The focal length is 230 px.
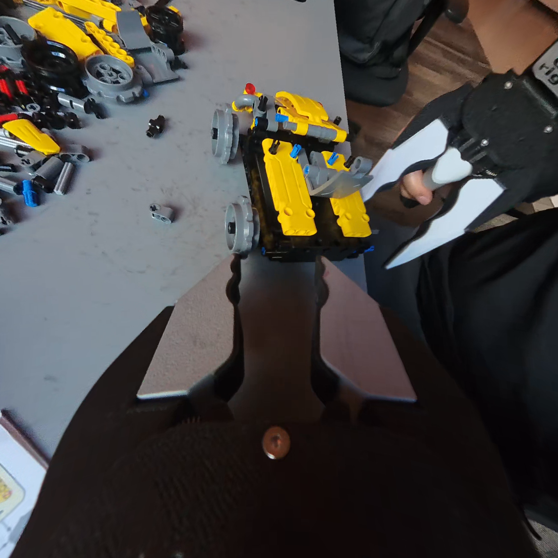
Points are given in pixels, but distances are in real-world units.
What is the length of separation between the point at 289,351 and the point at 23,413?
0.444 ft

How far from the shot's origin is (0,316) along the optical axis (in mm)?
119

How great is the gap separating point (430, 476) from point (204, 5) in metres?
0.419

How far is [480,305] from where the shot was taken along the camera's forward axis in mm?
244

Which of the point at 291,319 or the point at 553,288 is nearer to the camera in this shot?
the point at 291,319

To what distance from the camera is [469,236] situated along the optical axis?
30.0cm

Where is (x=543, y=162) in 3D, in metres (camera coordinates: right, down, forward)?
(0.194, -0.085, 0.171)

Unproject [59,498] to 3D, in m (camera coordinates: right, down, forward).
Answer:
(-0.042, 0.042, 0.045)

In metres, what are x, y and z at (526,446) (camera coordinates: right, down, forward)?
(0.226, 0.153, 0.213)

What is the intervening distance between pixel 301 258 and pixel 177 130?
148mm

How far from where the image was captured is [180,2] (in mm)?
250

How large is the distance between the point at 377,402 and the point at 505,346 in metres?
0.251

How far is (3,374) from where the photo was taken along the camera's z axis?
112 mm

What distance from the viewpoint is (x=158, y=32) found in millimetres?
203

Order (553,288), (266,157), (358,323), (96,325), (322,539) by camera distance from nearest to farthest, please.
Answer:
(322,539), (358,323), (96,325), (266,157), (553,288)

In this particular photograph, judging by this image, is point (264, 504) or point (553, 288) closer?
point (264, 504)

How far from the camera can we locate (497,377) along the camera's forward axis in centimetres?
22.5

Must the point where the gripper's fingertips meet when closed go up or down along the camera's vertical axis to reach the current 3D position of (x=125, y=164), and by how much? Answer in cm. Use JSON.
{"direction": "up", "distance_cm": 6.7}

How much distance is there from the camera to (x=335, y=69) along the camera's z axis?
294 millimetres

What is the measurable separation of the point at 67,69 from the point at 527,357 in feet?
1.408

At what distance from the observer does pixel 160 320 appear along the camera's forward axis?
86 mm

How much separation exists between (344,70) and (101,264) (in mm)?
950

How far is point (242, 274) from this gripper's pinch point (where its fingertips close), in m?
0.031

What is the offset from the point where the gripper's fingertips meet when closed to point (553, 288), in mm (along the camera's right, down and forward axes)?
(243, 23, 55)

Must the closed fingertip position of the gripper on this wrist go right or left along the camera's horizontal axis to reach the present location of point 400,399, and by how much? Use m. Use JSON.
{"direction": "right", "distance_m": 0.032}

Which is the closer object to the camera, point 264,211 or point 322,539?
point 322,539

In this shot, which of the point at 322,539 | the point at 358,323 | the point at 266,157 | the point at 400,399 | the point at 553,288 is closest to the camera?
the point at 322,539
